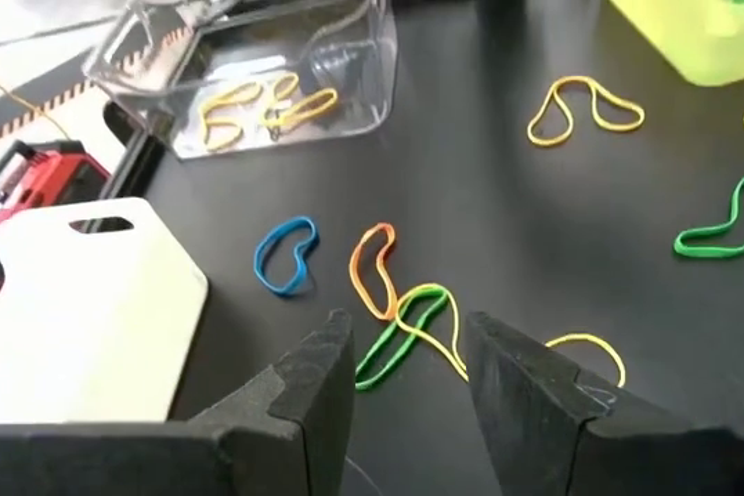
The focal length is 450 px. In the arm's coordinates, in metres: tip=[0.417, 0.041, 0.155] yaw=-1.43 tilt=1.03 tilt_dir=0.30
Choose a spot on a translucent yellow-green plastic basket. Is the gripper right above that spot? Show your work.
Translucent yellow-green plastic basket: pixel (723, 39)
Where the gripper would land: (471, 467)
Offset right in the image ≈ 0.201 m
Offset up in the image ≈ 0.232 m
Image right, in the arm's axes = (cos(yaw), sin(yaw)) = (cos(-1.43), sin(-1.43)) = (0.140, -0.990)
Image up, in the arm's axes = (-sin(yaw), cos(yaw)) = (0.990, 0.140)
Move = offset right · image right + offset up · image up = 0.201 · (0.140, -0.990) + 0.232 · (0.990, 0.140) = (0.258, -0.167) m
New position = tip + move = (0.417, 0.041) + (0.258, -0.167) = (0.675, -0.126) m
Length of the move = √(0.258² + (-0.167)²) = 0.307 m
Lined up (within 0.02 m)? 0.307 ≥ 0.02, so no
